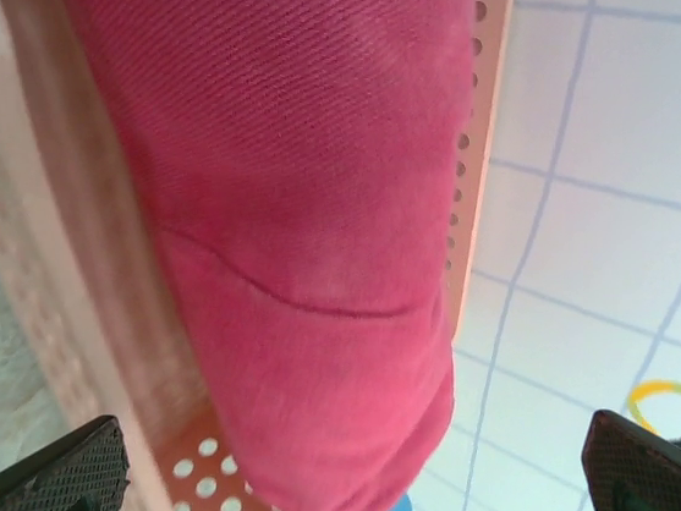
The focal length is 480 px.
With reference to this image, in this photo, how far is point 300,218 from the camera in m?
0.116

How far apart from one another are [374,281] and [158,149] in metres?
0.063

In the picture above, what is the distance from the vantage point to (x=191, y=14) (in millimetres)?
95

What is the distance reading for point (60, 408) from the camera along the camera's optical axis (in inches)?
7.21

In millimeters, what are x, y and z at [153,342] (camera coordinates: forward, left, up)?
(208, 81, -38)

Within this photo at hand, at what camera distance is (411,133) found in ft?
0.362

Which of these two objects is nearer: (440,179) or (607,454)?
(607,454)

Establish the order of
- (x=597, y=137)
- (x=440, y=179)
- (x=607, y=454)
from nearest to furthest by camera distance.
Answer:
(x=607, y=454), (x=440, y=179), (x=597, y=137)

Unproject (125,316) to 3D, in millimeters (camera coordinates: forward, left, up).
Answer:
(193, 87, -24)

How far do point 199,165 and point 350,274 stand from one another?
0.046m

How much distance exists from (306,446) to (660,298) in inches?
8.08

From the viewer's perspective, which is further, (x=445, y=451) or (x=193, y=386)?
(x=445, y=451)

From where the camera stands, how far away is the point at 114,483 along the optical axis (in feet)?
0.296

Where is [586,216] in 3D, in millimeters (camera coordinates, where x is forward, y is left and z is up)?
(250, -130, 20)

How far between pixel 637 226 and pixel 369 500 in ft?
0.605

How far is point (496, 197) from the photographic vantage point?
27.4 centimetres

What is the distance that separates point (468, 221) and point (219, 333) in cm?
17.3

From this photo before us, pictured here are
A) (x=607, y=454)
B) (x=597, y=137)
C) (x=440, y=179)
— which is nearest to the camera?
(x=607, y=454)

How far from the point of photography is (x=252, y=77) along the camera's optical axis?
0.100 metres

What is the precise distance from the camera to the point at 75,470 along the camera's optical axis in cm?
7.8

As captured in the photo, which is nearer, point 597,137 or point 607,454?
point 607,454

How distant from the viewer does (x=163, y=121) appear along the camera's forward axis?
0.369 feet

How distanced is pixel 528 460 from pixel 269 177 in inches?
13.17
